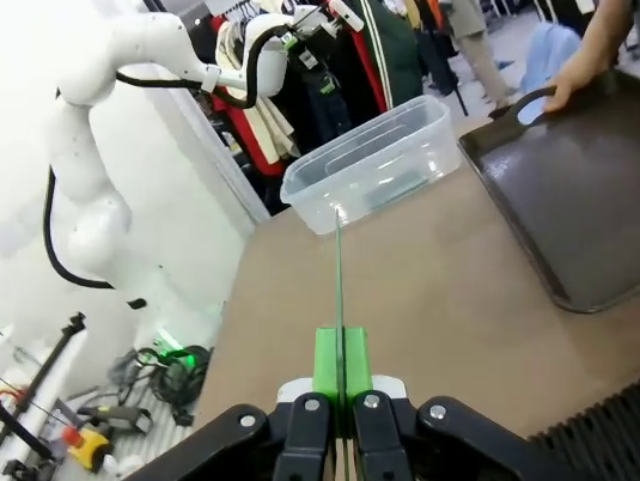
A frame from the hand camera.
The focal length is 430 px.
Relative to the camera, the spot at <554, 261> sits at a depth of 370 millimetres.
Relative to the camera, the spot at <244, 430> sits at a depth of 97 millimetres.
Relative to the camera, the spot at <213, 296> sits at a depth of 2177 millimetres.
